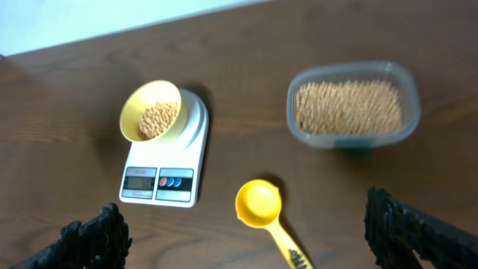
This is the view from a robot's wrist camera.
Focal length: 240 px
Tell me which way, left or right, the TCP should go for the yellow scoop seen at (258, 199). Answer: Right.
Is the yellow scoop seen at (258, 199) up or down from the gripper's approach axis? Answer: Down.
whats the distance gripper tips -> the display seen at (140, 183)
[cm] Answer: 38.0 centimetres.
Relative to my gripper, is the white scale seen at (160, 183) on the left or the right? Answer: Left.
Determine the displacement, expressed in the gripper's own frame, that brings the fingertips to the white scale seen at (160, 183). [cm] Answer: Left by 13.4 centimetres, then down by 18.0 centimetres, then forward by 27.1 centimetres.
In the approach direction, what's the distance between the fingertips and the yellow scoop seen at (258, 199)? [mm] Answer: 212 millimetres.
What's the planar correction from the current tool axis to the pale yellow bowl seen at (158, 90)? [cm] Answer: Left by 14.3 centimetres, then down by 4.0 centimetres.
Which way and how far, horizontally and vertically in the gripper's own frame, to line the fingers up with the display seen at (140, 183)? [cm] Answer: Left by 17.4 centimetres, then down by 18.8 centimetres.
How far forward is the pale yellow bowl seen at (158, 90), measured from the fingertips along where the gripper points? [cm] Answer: 35.5 centimetres.
